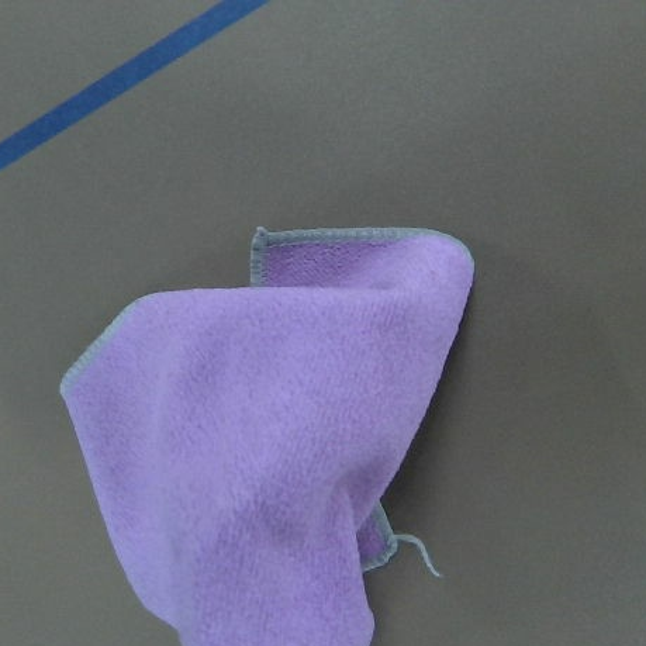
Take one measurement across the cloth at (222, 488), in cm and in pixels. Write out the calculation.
Physical size ≈ 14.3 cm
Endpoints: (180, 638), (295, 231)
Size in pixels = sqrt((295 - 180)^2 + (638 - 231)^2) = 423 px
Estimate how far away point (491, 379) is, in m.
0.238
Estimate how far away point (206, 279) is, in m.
0.258
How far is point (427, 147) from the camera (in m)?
0.238
